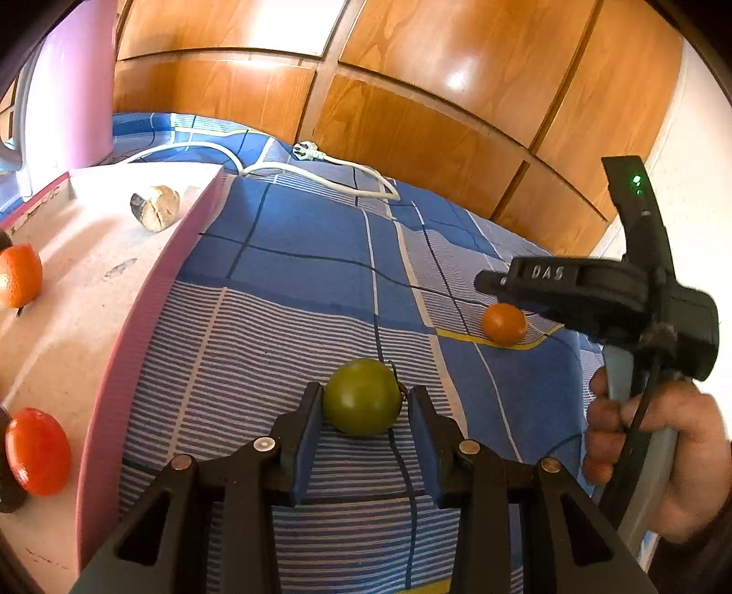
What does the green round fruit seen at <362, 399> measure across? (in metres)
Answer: ~0.031 metres
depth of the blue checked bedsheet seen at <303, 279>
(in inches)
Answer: ~7.0 inches
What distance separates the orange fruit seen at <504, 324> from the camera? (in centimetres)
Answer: ~19.4 centimetres
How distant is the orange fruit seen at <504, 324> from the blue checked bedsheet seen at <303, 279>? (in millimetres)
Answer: ~149 millimetres
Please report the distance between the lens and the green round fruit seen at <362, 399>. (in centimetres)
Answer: ~10.2 centimetres
